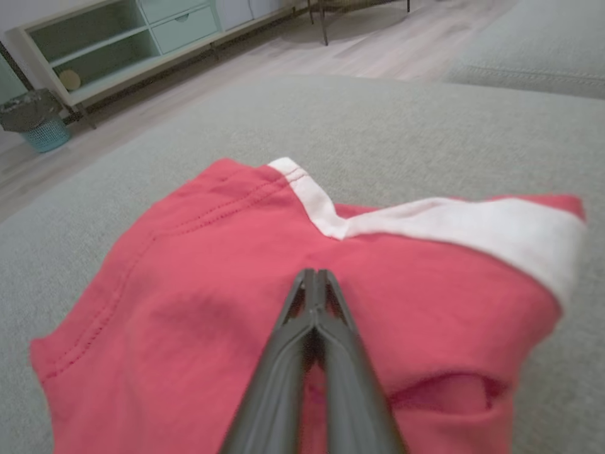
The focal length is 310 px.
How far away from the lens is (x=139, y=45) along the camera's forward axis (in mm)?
1836

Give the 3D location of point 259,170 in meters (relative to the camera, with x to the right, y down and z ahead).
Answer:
(-0.022, -0.029, 0.166)

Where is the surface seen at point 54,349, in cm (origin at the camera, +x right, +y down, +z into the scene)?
(-11.5, 5.6, 14.0)

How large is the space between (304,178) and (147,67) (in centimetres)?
204.9

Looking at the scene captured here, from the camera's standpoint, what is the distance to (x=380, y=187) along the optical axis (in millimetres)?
195

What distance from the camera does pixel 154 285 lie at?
12.6 centimetres

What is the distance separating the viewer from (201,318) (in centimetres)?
11.2

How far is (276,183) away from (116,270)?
8.6cm

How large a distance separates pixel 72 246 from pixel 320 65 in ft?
5.499

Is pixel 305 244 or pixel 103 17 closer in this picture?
pixel 305 244

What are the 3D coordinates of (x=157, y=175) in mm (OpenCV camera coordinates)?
(-133, -47, 292)

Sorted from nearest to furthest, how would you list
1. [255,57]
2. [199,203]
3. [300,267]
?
[300,267] → [199,203] → [255,57]

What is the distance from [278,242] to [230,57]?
241.5cm

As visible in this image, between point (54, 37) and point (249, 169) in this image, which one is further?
point (54, 37)

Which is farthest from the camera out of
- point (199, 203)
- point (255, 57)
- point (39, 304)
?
point (255, 57)

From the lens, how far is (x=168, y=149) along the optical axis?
33.6 cm

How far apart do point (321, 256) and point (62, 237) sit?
0.811ft

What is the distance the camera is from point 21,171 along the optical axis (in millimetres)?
1553

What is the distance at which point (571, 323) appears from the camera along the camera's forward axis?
0.108 metres

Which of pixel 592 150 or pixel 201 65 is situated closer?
pixel 592 150

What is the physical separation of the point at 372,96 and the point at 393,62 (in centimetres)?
138.3

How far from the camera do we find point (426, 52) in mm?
1509

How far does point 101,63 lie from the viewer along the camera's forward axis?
1746mm
